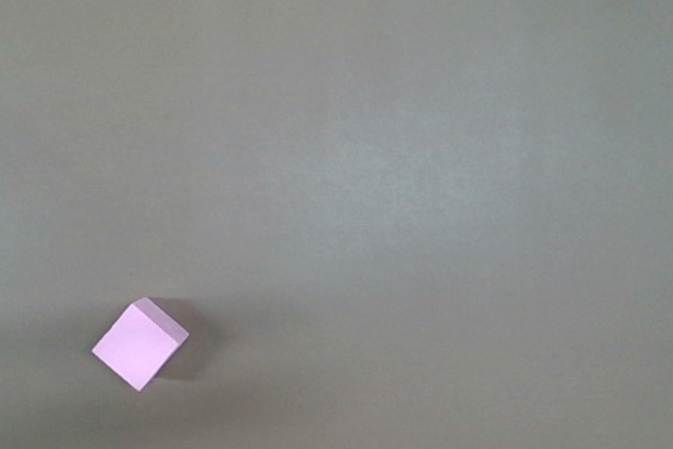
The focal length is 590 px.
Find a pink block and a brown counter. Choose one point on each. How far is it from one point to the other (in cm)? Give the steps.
Pink block: pixel (141, 345), depth ≈ 54.9 cm
Brown counter: pixel (419, 157), depth ≈ 59.0 cm
Difference in the image plane ≈ 32.7 cm
Depth difference = 59.0 - 54.9 = 4.1 cm
Distance = √(difference in the image plane² + depth difference²) = √(32.7² + 4.1²) = 33.0 cm
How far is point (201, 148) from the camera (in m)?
0.590
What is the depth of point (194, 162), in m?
0.591
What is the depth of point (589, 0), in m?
0.573
